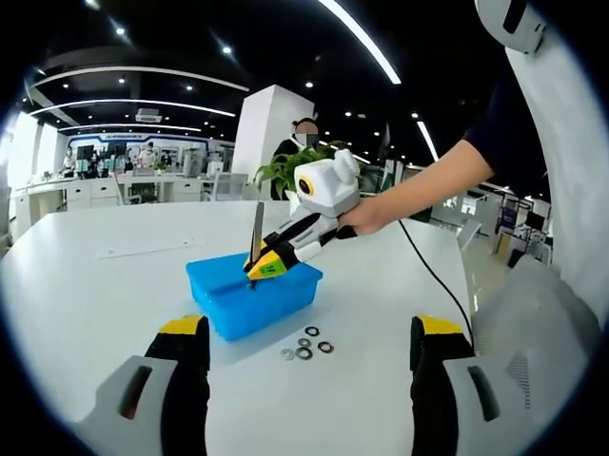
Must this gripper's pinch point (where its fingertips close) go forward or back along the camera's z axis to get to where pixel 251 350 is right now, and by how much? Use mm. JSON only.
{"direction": "forward", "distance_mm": 69}

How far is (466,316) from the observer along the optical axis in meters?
0.265

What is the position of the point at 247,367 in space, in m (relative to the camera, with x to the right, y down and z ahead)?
(-0.060, 0.139, 0.160)

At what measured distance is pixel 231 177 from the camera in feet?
7.869

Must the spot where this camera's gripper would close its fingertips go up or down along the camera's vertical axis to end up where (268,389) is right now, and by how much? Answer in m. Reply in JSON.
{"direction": "down", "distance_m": 0.089}

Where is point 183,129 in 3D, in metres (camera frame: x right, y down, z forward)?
(-3.777, -3.001, 4.669)

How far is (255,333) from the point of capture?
0.211 metres

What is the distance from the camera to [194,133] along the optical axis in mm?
4984

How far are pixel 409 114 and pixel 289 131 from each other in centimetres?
249.2

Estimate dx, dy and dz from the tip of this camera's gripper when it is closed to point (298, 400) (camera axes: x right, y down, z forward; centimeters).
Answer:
(-1.2, 9.6, 1.5)

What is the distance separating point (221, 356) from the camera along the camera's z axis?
164 mm

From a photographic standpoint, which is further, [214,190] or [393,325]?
[214,190]

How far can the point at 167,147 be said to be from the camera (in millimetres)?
4655

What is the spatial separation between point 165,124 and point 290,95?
4109 millimetres

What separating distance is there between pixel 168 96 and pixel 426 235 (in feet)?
17.719

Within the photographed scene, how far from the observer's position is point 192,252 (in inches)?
15.21

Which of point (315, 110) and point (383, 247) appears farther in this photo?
point (315, 110)

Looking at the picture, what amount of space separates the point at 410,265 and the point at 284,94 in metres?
3.624

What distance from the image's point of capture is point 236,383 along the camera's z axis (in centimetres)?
13.7

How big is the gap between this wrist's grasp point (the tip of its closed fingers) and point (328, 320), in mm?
161

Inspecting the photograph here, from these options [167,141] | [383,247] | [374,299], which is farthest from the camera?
[167,141]

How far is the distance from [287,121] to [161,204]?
10.157 ft

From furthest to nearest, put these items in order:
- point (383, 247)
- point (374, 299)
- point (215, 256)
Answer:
point (383, 247) > point (215, 256) > point (374, 299)

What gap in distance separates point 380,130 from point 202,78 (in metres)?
4.223

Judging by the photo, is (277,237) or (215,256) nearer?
(277,237)

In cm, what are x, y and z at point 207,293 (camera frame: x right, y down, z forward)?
(-10.9, 7.0, 19.1)

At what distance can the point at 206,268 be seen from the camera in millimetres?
264
